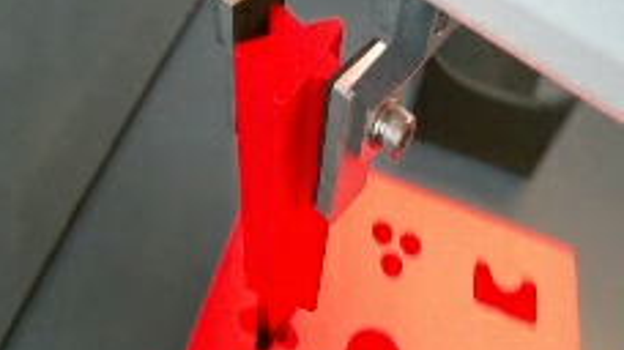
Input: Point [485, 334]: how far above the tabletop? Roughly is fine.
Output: 5 centimetres
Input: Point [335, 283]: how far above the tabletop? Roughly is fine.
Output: 5 centimetres
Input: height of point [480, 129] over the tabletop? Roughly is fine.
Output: 3 centimetres
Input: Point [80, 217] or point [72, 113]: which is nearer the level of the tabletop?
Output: point [80, 217]
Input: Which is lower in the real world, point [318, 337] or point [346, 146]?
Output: point [318, 337]
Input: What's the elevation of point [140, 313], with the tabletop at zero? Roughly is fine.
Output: 0 centimetres
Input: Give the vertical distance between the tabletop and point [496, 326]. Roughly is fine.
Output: 5 centimetres
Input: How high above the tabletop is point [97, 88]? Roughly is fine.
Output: 3 centimetres
